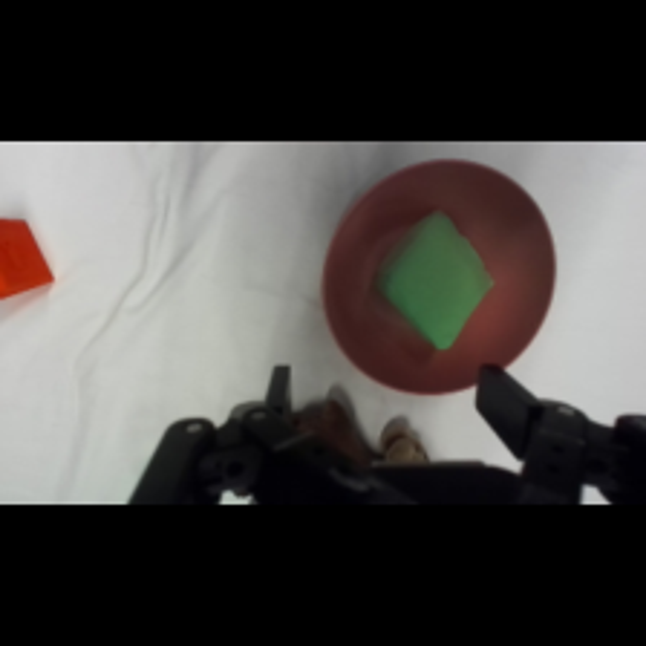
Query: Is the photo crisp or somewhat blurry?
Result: Somewhat blurry
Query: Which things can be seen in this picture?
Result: A dark red bowl, a green block, an orange-red object, a white cloth, black gripper parts and some unclear brownish objects near the bottom.
Query: What distance is the point seen at (436, 281) from the camera at? Give it in centimeters.
Result: 28.0cm
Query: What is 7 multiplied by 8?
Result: 56
Query: From where this photo was taken, how far away is the pink bowl seen at (359, 330)? Give it in centimeters.
Result: 30.0cm
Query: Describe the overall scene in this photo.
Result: A gripper's dark jaws reach in from the bottom edge over a wrinkled white cloth. A dark red bowl with a green block inside sits right of centre, and a bright orange-red object is partly cut off at the left edge.
